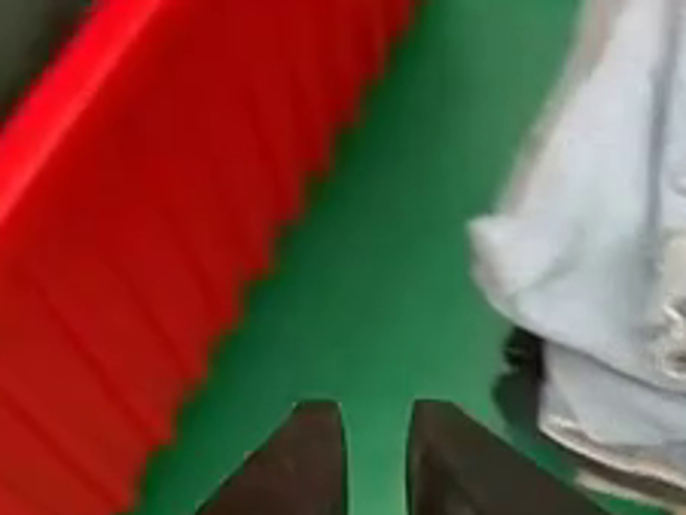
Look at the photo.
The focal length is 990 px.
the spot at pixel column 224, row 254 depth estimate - 0.416 meters
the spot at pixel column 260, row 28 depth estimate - 0.368 meters
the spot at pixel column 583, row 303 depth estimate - 0.342 meters
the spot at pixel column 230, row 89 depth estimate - 0.362 meters
